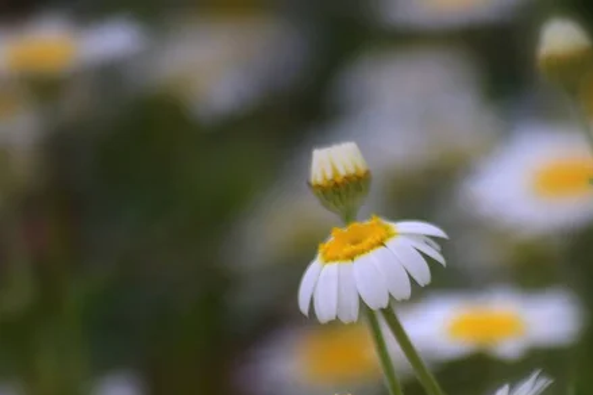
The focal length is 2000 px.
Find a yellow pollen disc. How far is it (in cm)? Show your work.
Position in the image: (486, 326)
Endpoints: (447, 328), (526, 325)
Size in the image = √((526 - 447)² + (328 - 325)²) = 79 px
Actual size ≈ 1.3 cm
Distance from the camera = focal length · actual size / size in the image = 2000 · 1.3 / 79 = 32.9 cm
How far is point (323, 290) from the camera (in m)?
0.237
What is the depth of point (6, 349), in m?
0.393
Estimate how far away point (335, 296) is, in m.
0.235
